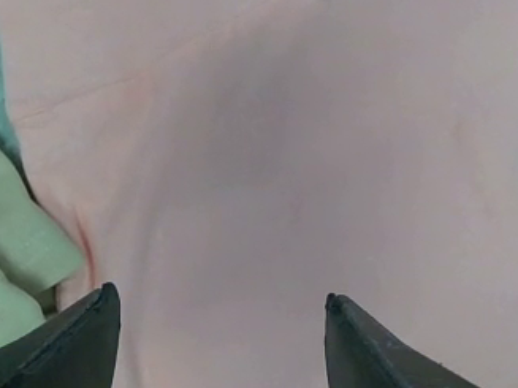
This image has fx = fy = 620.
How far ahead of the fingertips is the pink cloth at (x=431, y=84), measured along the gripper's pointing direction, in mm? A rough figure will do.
144 mm
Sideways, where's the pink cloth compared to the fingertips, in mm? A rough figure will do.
right 86 mm
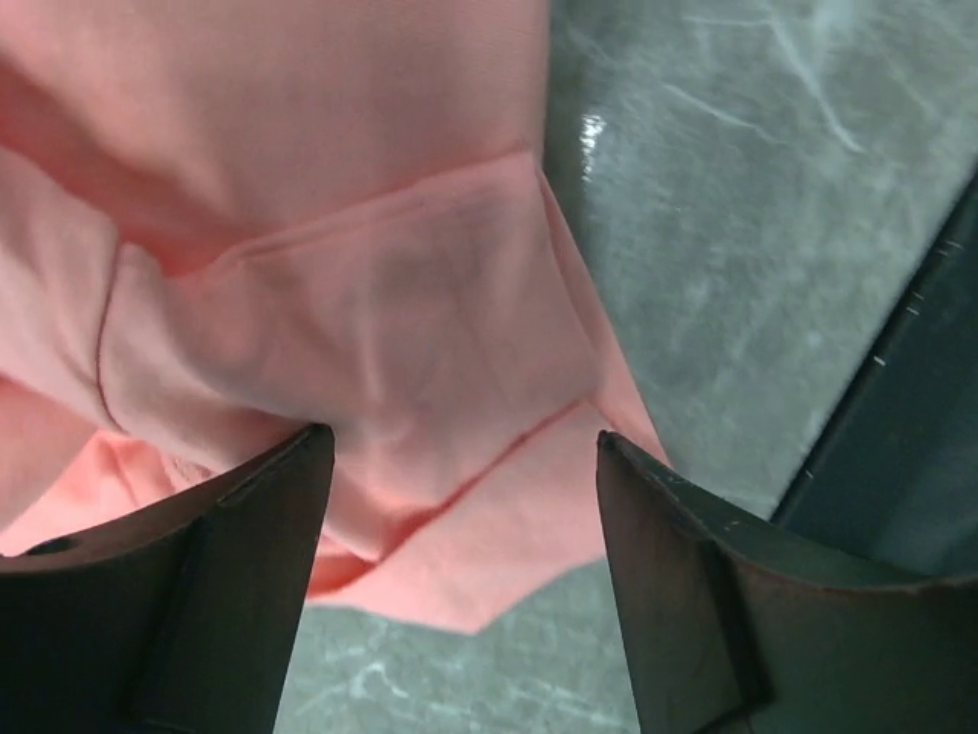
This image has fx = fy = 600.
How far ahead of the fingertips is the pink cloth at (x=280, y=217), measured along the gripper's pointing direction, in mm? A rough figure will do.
21 mm
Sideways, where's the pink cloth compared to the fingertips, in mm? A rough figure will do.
left 37 mm
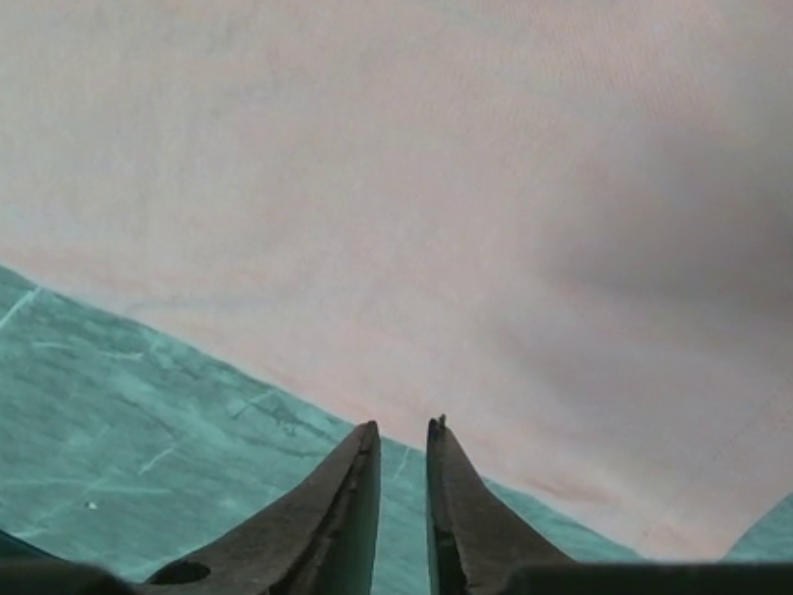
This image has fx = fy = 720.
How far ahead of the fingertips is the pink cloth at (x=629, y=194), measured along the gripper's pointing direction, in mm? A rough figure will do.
53 mm
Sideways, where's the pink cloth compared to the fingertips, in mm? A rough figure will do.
right 52 mm
